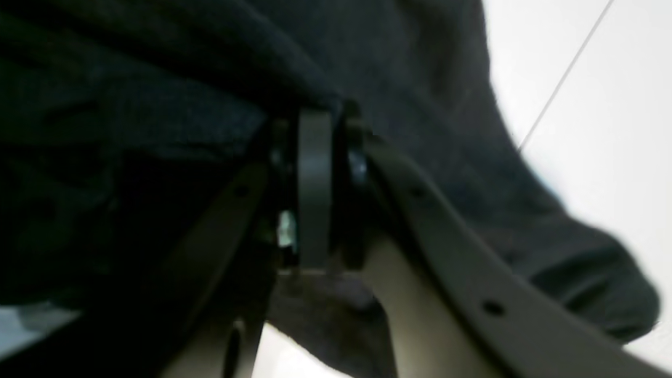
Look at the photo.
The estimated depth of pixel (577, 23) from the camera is twenty centimetres.
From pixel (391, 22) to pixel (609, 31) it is thirteen centimetres.
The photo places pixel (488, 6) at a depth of nineteen centimetres.
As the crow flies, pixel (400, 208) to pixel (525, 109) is fifteen centimetres.
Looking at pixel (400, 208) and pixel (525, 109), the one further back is pixel (525, 109).
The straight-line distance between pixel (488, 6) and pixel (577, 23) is five centimetres.
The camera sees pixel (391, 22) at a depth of sixteen centimetres.
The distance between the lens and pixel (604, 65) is twenty centimetres.
